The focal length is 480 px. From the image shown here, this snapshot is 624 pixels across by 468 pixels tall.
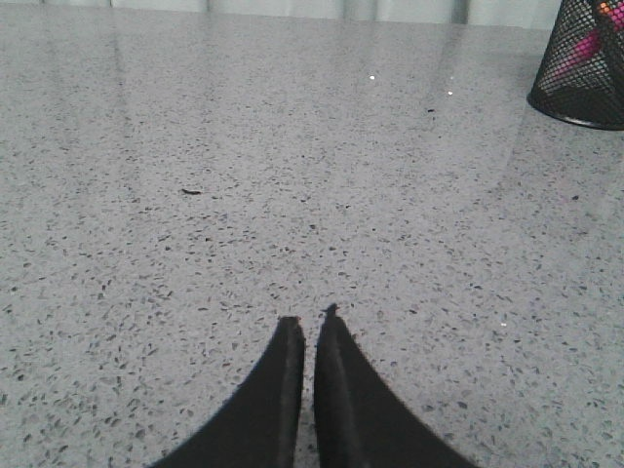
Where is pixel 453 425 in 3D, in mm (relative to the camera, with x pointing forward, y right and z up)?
(148, 43, -64)

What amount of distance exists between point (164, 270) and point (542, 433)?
146 millimetres

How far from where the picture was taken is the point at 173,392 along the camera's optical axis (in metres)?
0.152

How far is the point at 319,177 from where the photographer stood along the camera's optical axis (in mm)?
265

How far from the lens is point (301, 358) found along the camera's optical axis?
0.093 meters

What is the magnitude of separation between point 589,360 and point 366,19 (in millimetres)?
497

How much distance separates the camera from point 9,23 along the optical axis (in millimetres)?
474

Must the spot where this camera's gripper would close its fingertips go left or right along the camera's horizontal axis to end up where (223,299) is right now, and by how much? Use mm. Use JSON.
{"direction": "left", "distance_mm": 34}

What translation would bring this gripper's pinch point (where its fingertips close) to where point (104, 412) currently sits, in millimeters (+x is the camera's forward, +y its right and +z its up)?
(29, -62, -26)

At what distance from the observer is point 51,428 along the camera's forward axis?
0.140m

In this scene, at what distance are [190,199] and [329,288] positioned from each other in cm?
9.0

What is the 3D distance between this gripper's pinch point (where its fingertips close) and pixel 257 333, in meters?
0.060

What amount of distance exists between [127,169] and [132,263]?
3.19 inches

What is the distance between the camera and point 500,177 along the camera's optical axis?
27.7cm

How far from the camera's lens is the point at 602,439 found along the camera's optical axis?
0.147 m

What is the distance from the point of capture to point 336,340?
9.8 cm

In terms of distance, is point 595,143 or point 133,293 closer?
point 133,293

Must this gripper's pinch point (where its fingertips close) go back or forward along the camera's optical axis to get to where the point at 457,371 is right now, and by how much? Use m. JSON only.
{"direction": "forward", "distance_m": 0.048}

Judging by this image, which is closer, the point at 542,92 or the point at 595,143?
the point at 595,143

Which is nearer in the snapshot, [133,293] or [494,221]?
[133,293]

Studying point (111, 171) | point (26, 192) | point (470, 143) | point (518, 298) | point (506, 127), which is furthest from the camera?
point (506, 127)

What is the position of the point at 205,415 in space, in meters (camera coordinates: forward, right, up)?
(0.146, -0.032, -0.061)

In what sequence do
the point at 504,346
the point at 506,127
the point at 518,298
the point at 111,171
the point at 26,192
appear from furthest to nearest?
the point at 506,127, the point at 111,171, the point at 26,192, the point at 518,298, the point at 504,346

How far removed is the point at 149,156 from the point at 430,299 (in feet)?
0.574

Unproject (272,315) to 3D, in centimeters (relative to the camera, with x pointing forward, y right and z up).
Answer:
(18.0, -1.5, -3.8)

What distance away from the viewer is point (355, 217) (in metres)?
0.236

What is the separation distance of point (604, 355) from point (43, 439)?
185 millimetres
